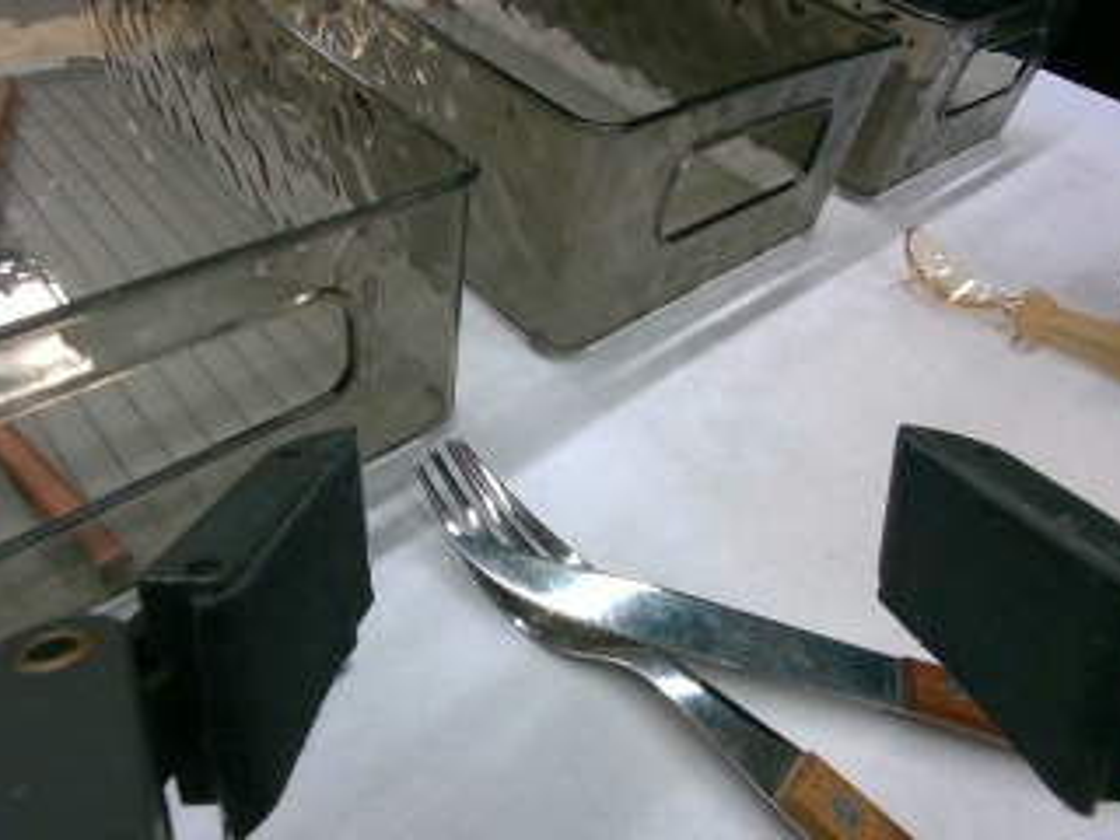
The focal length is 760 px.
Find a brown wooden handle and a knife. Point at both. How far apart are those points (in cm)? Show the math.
Brown wooden handle: pixel (820, 803), depth ≈ 14.5 cm
Knife: pixel (677, 621), depth ≈ 17.2 cm
Difference in the image plane ≈ 3.7 cm
Depth difference = 17.2 - 14.5 = 2.7 cm
Total distance = sqrt(difference in the image plane^2 + depth difference^2) = sqrt(3.7^2 + 2.7^2) = 4.6 cm
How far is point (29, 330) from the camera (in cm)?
11.3
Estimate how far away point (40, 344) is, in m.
0.115
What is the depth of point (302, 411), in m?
0.166
